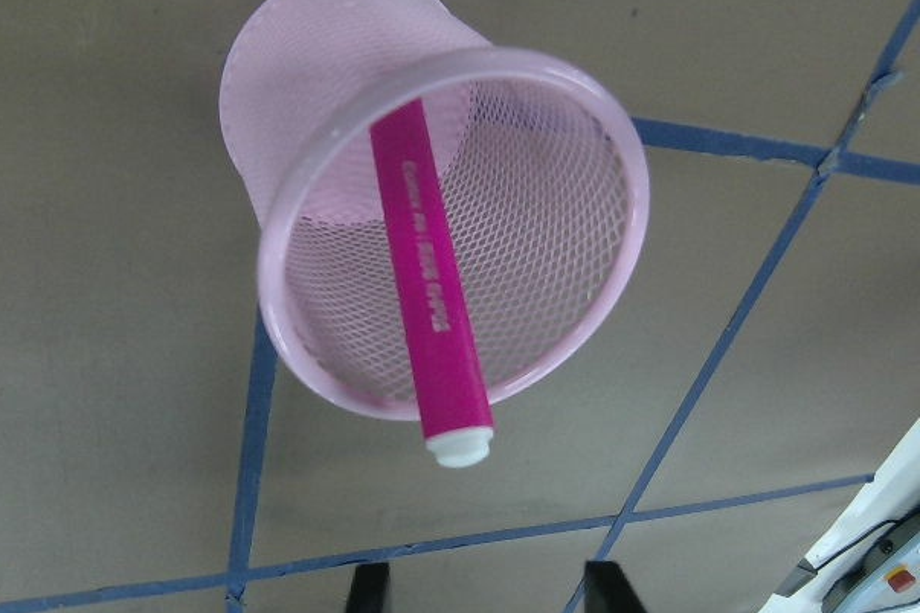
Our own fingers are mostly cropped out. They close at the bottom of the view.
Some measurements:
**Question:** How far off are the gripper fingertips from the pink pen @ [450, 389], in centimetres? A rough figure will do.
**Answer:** I'd put it at 5 centimetres.

